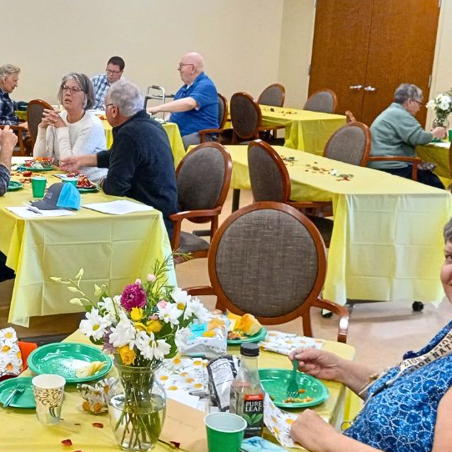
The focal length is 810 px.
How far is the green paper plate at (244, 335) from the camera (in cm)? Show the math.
Endpoints: (227, 338), (266, 334)
True size: about 11.1 cm
Size in the image = sqrt((266 - 227)^2 + (338 - 334)^2) = 39 px
Distance = focal length * true size / size in the image = 810 * 11.1 / 39 = 230.5 cm
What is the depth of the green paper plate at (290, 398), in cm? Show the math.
Endpoints: (262, 387), (328, 391)
True size: about 16.4 cm
Size in the image = sqrt((328 - 262)^2 + (391 - 387)^2) = 66 px
Distance = focal length * true size / size in the image = 810 * 16.4 / 66 = 201.3 cm
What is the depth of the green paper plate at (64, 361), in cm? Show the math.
Endpoints: (27, 363), (112, 363)
True size: about 22.1 cm
Size in the image = 112 - 27 = 85 px
Distance = focal length * true size / size in the image = 810 * 22.1 / 85 = 210.6 cm
